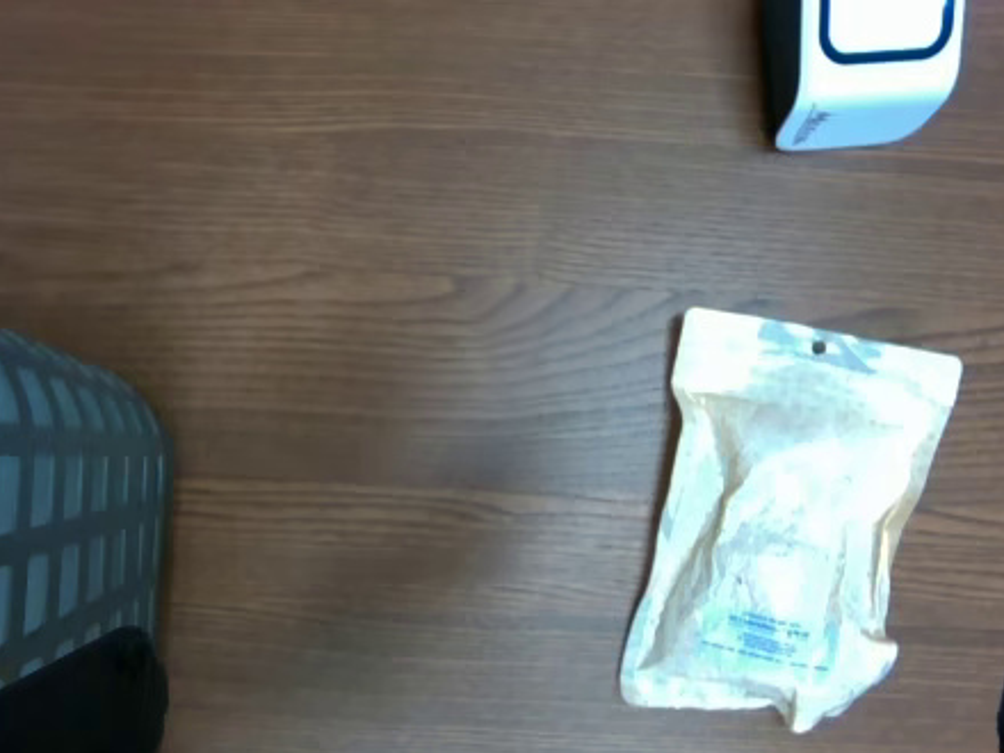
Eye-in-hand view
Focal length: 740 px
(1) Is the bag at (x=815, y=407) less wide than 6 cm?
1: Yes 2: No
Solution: 2
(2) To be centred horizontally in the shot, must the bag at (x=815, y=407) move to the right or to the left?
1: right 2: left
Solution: 2
